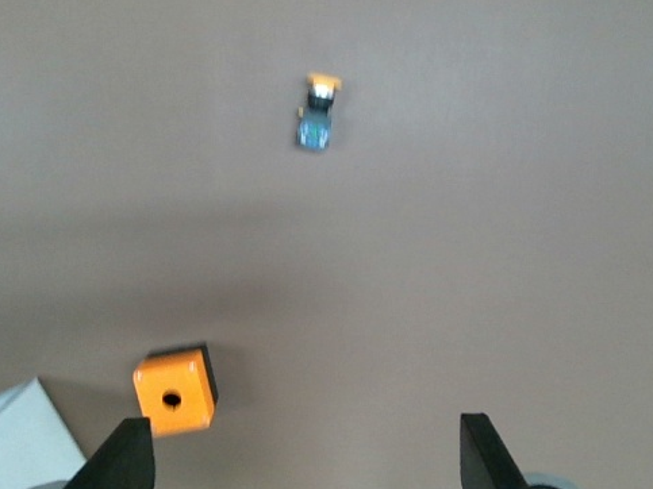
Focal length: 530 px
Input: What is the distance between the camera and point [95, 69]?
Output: 22.9 in.
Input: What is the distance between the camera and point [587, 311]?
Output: 25.6 in.
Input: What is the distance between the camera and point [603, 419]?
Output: 26.8 in.
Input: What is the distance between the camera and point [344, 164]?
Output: 23.9 in.
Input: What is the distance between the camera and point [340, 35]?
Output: 22.8 in.
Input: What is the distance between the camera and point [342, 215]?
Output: 24.4 in.
